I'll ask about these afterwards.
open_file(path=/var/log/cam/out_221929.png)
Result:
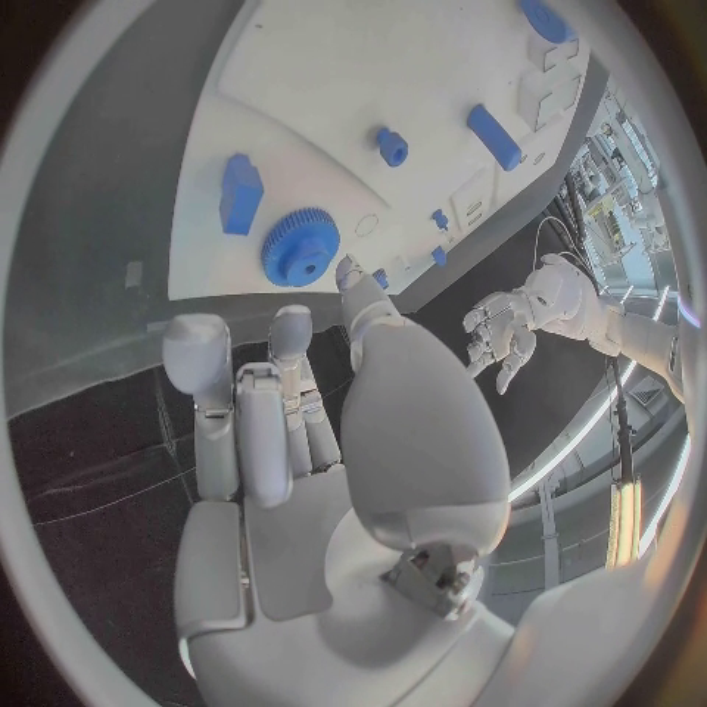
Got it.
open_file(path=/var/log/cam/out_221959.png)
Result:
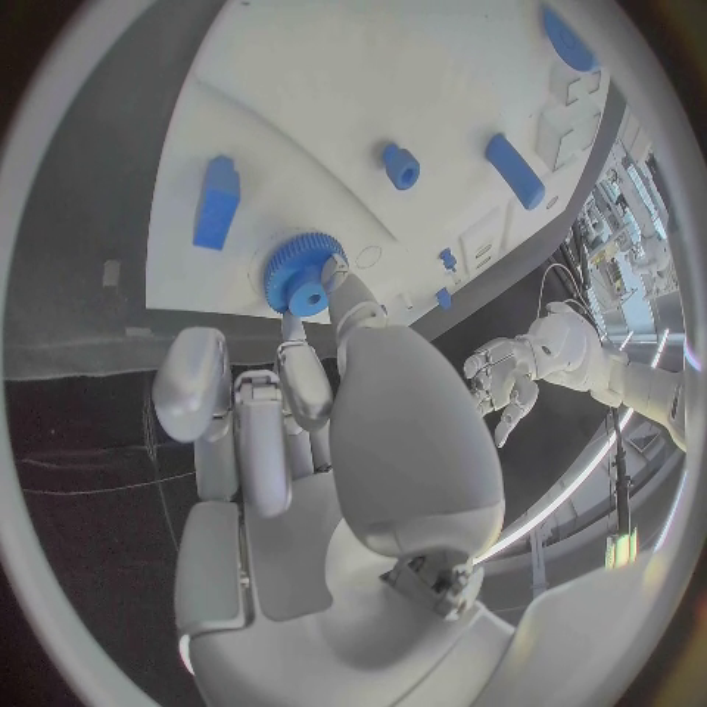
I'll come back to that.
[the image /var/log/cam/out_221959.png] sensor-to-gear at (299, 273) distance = 11.4 centimeters
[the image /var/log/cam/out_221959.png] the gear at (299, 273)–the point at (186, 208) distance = 6.9 centimeters
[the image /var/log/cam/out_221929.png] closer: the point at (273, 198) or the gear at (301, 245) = the point at (273, 198)
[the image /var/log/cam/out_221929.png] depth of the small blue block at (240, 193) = 6.1 centimeters
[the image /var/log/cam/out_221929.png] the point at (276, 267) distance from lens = 12.8 centimeters
